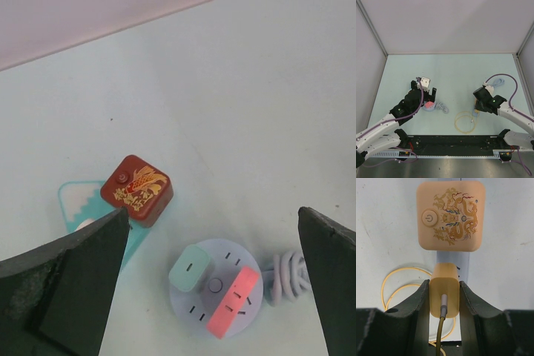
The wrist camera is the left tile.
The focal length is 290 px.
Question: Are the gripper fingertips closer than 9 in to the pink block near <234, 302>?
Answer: Yes.

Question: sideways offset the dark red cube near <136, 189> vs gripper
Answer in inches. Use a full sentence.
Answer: Seen from the wrist camera, the dark red cube near <136, 189> is offset from the fingertips by 3.1 in to the left.

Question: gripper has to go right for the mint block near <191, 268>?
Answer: No.

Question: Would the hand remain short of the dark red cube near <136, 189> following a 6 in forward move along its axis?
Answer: No.

